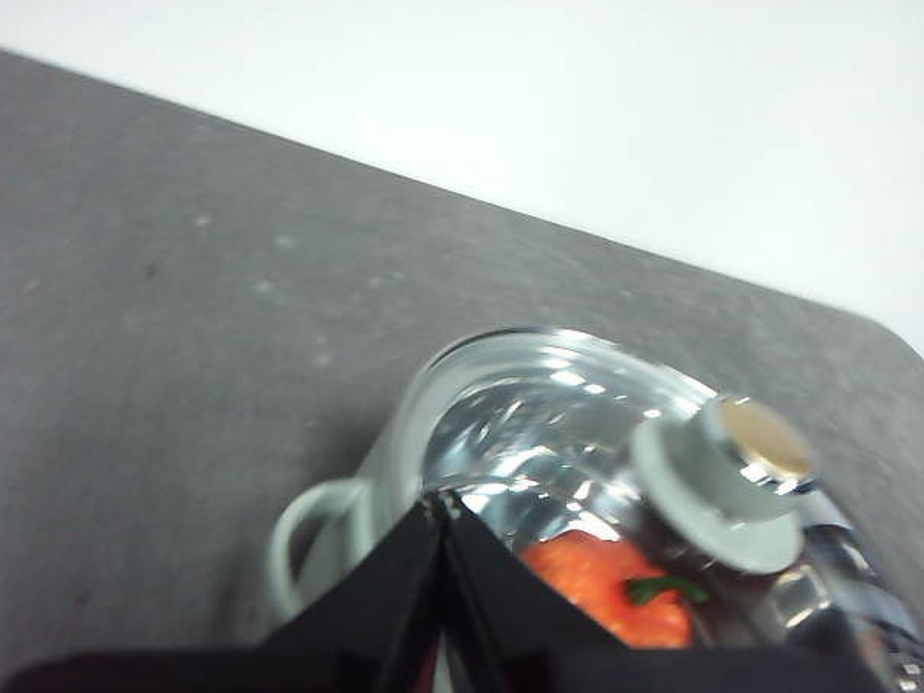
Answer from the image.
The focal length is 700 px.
Q: what's the in-plane offset to the pumpkin at [607, 588] from the tool tip's line
A: 70 mm right and 116 mm down
Q: How far to the left or right of where the gripper is pointing is the lid at [698, 478]?
A: 91 mm right
